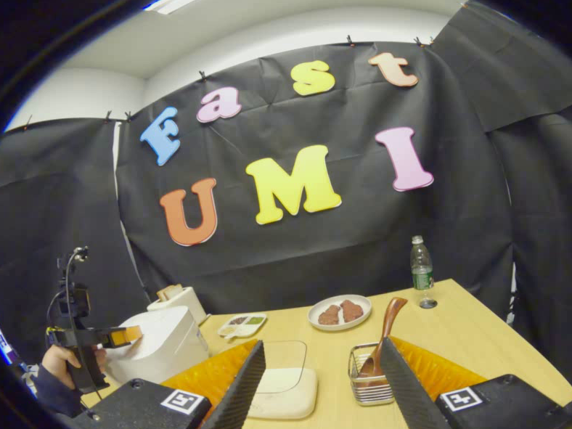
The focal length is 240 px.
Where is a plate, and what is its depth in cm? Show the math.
Pixel: (361, 300)
Edge pixels: (308, 320), (371, 305)
Size in the image = sqrt((371 - 308)**2 + (320 - 305)**2) = 65 px
Physical size ~ 19.3 cm
Distance from the camera = focal length * physical size / size in the image = 240 * 19.3 / 65 = 71.3 cm
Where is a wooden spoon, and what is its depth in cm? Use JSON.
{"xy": [370, 371], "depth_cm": 31.7}
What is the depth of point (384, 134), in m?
0.779
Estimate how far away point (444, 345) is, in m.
0.405
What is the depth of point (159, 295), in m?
0.680
